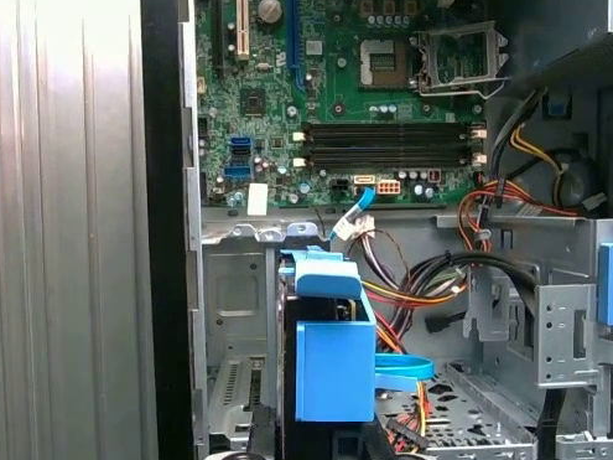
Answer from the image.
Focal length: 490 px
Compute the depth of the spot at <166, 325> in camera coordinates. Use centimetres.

25.5 cm

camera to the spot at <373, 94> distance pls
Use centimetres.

41.6 cm

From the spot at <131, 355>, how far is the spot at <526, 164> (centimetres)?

38.8 cm

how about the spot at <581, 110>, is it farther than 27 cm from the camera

yes

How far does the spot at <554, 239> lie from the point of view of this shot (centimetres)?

32.6 cm

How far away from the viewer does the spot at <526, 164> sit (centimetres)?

43.6 cm

